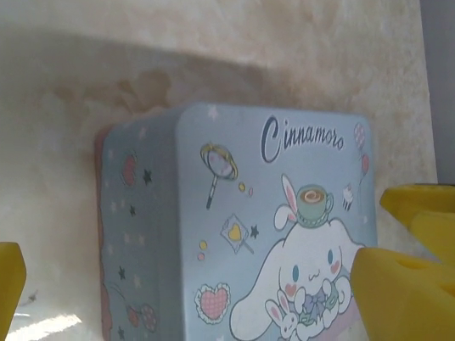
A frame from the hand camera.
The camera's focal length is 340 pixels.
Input: Please say whether the pale blue cartoon tin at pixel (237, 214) lies to the right of the robot's hand.
[A] Yes
[B] No
Output: [A]
Input: Moving forward 2 centimeters along where it's aimed, does the hand stay short of the pale blue cartoon tin?
[A] Yes
[B] No
Output: [A]
